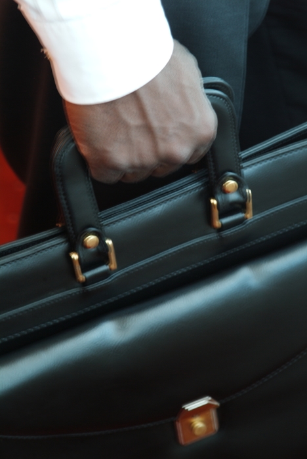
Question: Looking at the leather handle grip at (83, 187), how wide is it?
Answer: Approximately 4.7 in

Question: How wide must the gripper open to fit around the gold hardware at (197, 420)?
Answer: Approximately 1.2 in

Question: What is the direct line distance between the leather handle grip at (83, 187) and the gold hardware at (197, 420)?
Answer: Approximately 7.7 in

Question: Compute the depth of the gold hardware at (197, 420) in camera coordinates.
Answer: Approximately 21.2 in

